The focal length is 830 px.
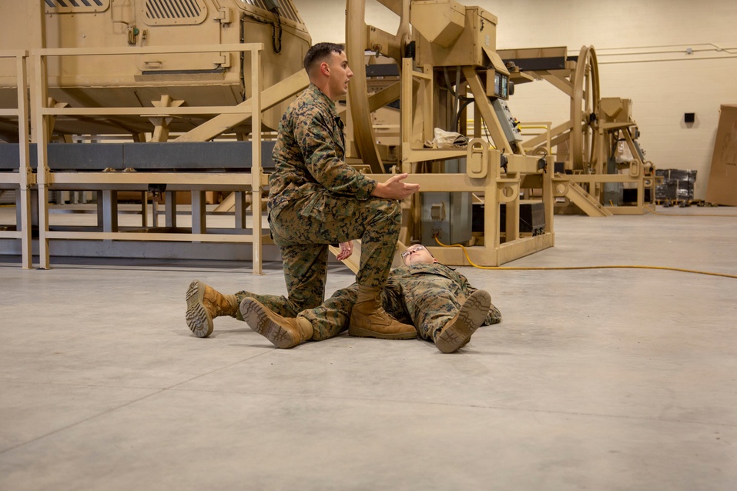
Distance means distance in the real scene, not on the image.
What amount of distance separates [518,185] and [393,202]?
12.0ft

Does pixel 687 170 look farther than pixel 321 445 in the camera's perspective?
Yes

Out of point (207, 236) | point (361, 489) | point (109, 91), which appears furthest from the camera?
point (109, 91)

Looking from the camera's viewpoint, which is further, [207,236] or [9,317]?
[207,236]

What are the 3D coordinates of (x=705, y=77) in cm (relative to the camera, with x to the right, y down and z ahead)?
(781, -390, 1925)

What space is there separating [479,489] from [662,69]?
1952cm

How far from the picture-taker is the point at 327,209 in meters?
3.30

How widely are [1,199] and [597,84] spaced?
1250cm

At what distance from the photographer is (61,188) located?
6870 millimetres

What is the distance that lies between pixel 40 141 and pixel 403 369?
4.13 metres

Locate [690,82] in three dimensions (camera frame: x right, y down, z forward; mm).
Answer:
(7498, -3794, 19326)

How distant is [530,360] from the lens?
2.95 m

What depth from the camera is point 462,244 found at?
7223 millimetres

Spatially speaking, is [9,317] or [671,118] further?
[671,118]

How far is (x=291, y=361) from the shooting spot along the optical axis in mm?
2927

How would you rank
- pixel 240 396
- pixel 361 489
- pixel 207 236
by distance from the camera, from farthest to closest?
pixel 207 236
pixel 240 396
pixel 361 489

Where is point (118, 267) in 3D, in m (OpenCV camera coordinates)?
(-1.85, 0.16, 6.16)

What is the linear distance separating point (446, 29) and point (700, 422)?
4.89 meters

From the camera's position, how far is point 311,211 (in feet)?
10.9

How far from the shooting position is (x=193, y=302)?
3380mm

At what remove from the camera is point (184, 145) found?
18.9 feet

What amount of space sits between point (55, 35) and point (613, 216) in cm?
1015

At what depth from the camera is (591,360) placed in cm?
296
